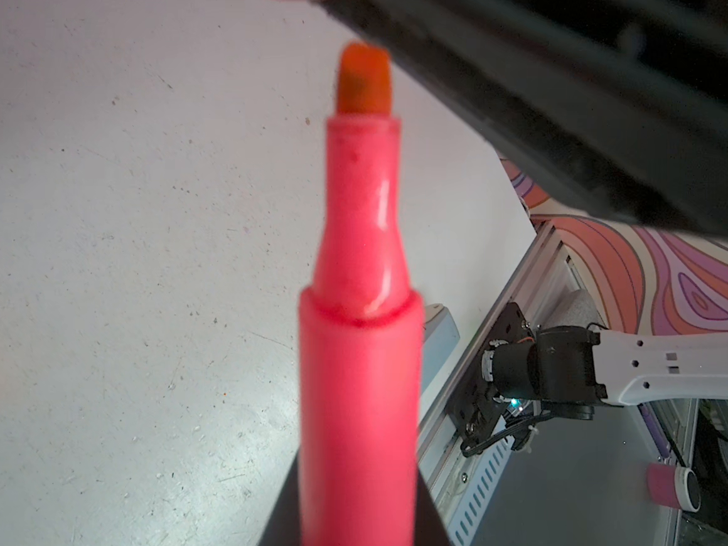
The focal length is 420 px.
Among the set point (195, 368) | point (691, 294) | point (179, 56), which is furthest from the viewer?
point (691, 294)

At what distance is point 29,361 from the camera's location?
0.270 meters

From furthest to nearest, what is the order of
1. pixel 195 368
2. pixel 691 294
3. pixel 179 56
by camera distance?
pixel 691 294
pixel 179 56
pixel 195 368

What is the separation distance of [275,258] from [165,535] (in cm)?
20.9

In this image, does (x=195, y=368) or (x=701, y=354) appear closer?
(x=195, y=368)

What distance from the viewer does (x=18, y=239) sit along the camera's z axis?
0.891 ft

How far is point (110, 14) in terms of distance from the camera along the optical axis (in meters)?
0.324

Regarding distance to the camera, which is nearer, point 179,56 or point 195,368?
point 195,368

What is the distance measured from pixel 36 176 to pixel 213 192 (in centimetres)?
12.6

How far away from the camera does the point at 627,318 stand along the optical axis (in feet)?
2.484

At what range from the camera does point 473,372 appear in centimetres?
53.7

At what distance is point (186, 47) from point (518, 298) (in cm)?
52.7

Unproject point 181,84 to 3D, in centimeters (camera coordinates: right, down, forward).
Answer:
(-16.3, -15.7, 35.5)

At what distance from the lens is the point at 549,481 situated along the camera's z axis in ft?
1.992

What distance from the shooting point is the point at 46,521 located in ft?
0.879

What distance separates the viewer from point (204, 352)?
1.116 ft

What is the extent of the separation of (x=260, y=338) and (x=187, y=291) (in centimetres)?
7.3

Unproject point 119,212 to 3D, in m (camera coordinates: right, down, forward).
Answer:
(-0.187, -0.044, 0.312)

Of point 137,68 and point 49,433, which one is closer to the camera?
point 49,433

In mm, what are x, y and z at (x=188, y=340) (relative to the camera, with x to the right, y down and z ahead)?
(-138, 48, 333)

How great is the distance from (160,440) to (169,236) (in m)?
0.142

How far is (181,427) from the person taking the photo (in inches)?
12.71

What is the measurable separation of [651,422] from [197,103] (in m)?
0.935
